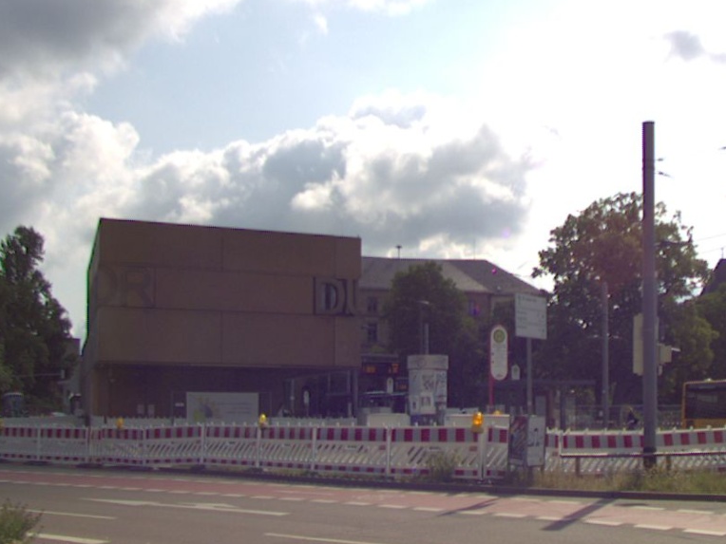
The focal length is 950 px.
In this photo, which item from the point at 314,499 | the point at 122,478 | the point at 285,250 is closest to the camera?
the point at 314,499

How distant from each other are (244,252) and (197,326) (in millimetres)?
3041

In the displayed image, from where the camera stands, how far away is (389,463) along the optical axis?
714 inches

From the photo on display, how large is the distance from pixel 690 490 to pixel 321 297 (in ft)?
66.5

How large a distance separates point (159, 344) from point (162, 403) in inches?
159

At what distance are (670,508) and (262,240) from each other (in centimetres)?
2248

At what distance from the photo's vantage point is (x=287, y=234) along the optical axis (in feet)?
113

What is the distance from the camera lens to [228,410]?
3363cm

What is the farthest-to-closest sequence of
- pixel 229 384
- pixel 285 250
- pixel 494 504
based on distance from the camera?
pixel 229 384
pixel 285 250
pixel 494 504

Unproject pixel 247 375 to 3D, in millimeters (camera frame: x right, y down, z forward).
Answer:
(-4462, 3926, 37036)

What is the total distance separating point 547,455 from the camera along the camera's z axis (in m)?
17.6

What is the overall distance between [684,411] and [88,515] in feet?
102

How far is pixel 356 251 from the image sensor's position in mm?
35070

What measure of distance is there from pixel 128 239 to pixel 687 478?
846 inches

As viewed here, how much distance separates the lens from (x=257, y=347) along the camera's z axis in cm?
3344

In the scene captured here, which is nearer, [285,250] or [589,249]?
[285,250]

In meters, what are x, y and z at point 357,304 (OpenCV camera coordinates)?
(-0.18, 1.16, 35.13)

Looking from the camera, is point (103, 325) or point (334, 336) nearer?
point (103, 325)

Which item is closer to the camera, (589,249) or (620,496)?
(620,496)

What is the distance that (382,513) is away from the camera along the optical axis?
13394mm

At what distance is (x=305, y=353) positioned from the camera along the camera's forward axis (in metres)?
33.9

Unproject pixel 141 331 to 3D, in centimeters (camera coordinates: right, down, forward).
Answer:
(-740, 198, 3236)

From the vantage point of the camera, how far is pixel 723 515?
12741 mm
